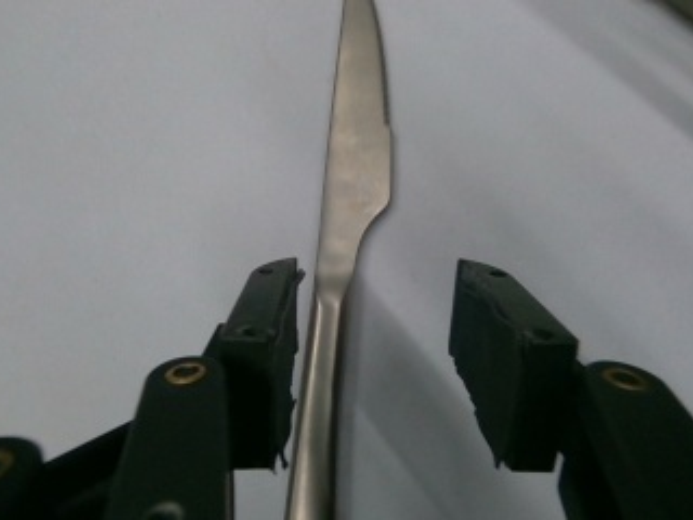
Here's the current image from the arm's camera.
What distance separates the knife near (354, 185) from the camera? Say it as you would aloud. Fifteen centimetres.
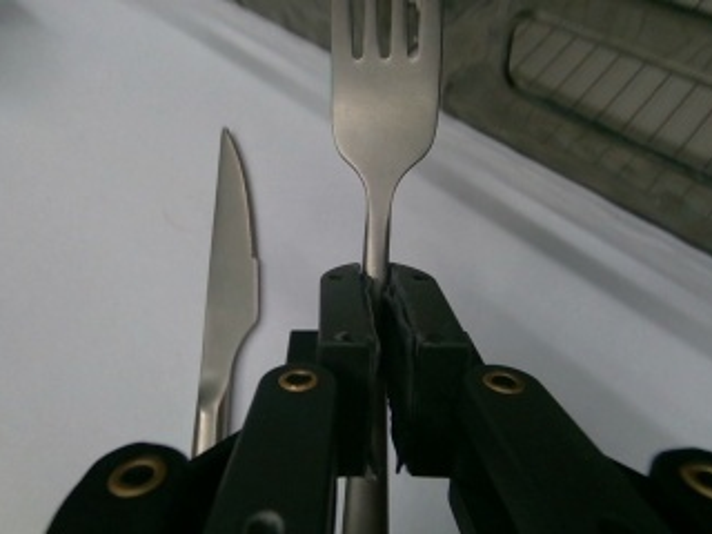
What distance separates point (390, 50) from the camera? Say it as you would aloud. Nine centimetres.
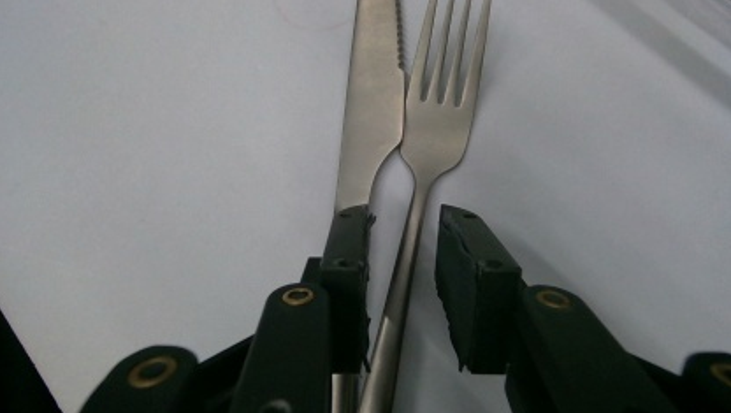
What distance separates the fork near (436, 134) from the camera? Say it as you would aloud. Thirteen centimetres.
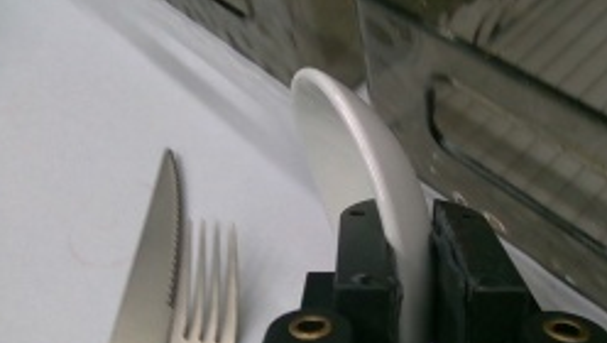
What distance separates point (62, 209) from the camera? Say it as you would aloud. Twenty-three centimetres.
